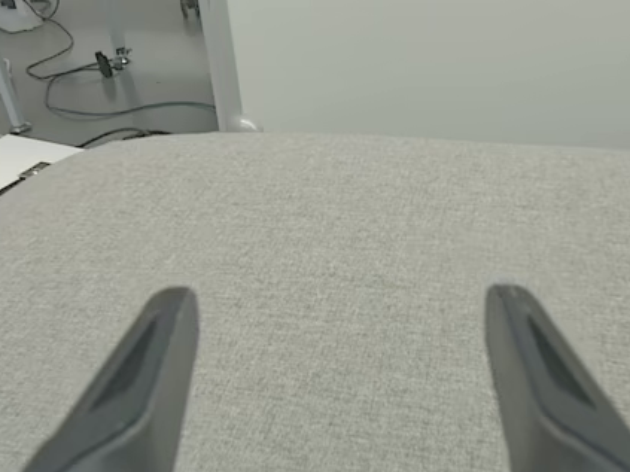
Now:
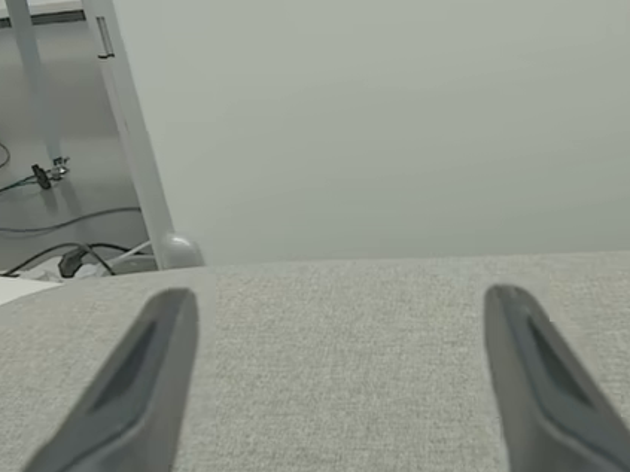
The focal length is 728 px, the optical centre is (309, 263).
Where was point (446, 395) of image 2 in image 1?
[498, 249]
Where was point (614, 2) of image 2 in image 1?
out of view
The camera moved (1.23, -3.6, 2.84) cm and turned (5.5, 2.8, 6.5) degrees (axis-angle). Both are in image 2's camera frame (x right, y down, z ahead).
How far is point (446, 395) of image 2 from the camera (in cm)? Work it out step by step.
In image 1: (498, 249)
Lens distortion: small
Corrected for the turn = (498, 249) rotated by (-5.5, -2.8, -6.5) degrees = (462, 299)
Shift in y = 299 - 395 = -96 px
Pixels from centre = 299 - 263 = 36 px
Depth = (focal length * move down - pixels from centre * move ahead) / shift = (728 * (-3.6) - 36 * 2.84) / (-96) = (-2620.8 - 102.24) / (-96) = -2723.04 / (-96) = 28.4 cm
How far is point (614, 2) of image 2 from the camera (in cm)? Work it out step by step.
In image 1: out of view, so can't triangulate
Depth by eye ~ 50.3 cm
